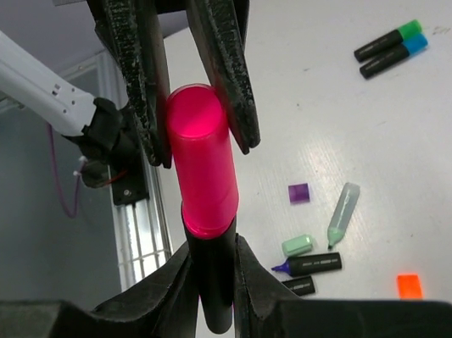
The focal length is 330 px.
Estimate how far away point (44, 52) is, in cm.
73.0
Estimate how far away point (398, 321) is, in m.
0.033
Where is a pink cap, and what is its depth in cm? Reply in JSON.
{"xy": [198, 126], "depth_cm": 7.8}
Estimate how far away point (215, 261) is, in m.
0.114
